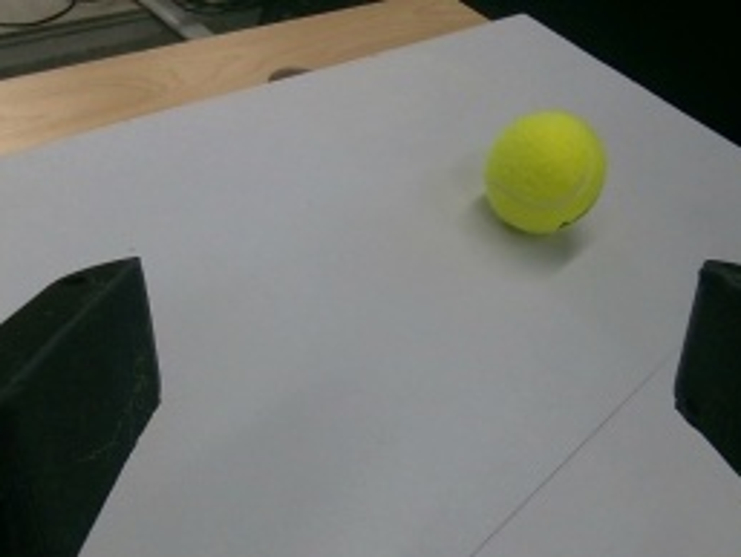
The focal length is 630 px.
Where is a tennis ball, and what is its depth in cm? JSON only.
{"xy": [546, 171], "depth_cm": 32.2}
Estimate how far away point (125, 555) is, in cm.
20.5
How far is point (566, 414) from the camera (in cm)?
28.4
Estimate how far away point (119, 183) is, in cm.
32.4
